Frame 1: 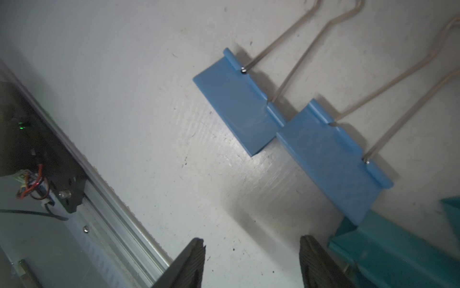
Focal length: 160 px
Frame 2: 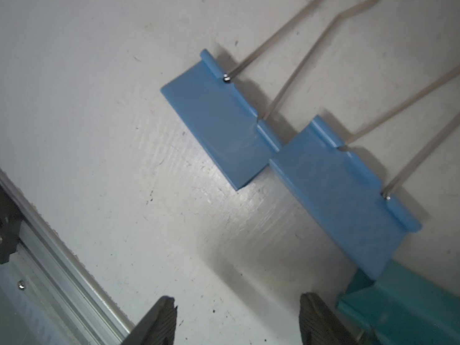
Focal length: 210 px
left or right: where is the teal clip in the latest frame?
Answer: right
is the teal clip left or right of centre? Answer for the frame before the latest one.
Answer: right
